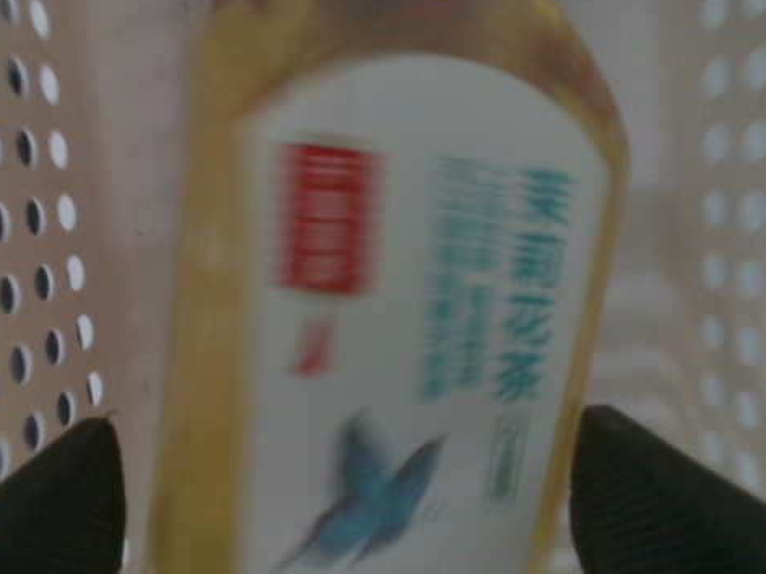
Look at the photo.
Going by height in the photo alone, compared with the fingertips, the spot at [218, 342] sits higher.
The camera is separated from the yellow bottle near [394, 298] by 11.8 centimetres.
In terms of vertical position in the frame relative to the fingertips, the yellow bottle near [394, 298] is further up.
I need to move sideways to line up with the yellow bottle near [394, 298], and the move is 0.8 centimetres to the right.
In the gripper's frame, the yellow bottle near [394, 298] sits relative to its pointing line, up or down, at 2.7 centimetres up.
